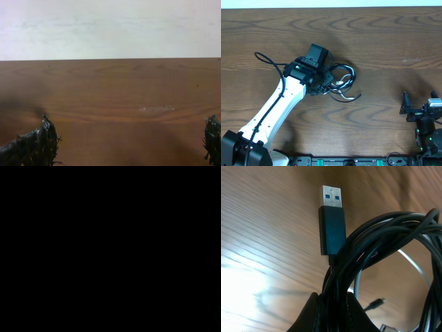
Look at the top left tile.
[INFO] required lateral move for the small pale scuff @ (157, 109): right
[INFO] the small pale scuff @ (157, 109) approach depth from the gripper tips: 8.8 inches
